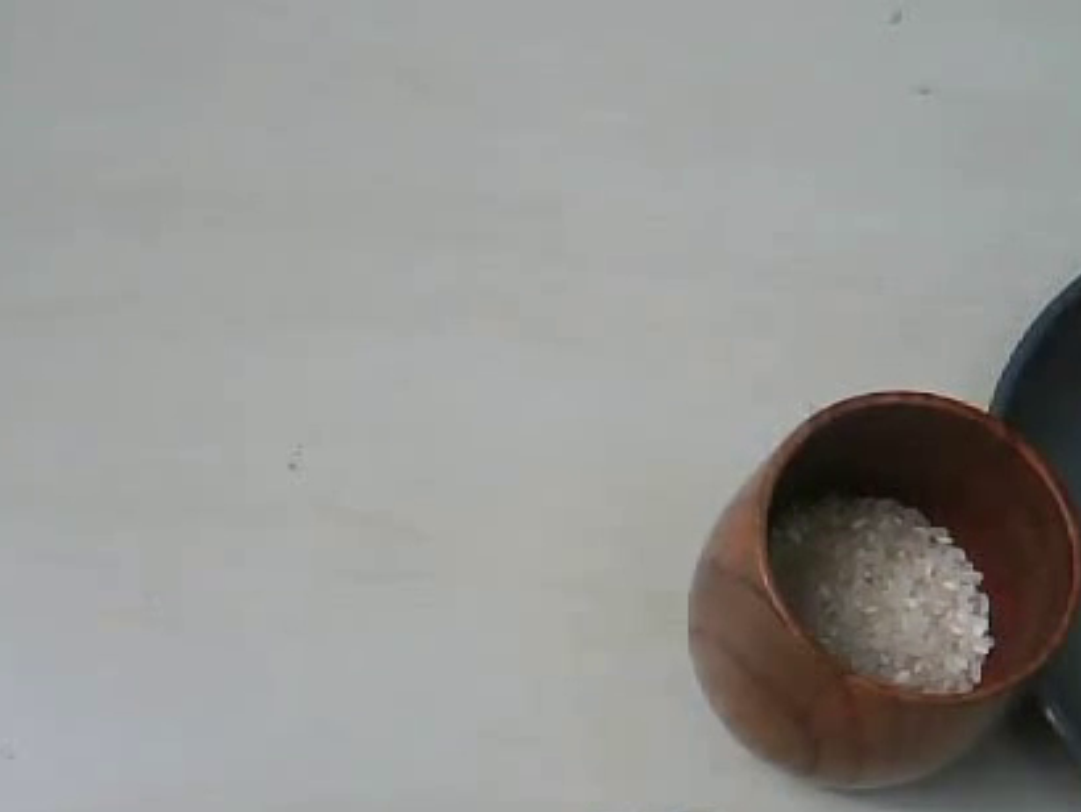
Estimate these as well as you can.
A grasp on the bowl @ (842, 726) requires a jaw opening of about 3.4 inches.
